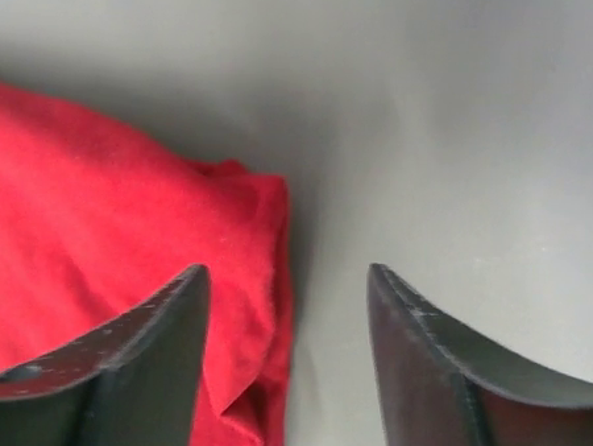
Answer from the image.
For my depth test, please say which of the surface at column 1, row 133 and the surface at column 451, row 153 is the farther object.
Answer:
The surface at column 1, row 133.
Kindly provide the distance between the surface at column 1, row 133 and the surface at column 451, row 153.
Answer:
19.4 centimeters.
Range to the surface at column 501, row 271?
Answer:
18.9 centimeters.
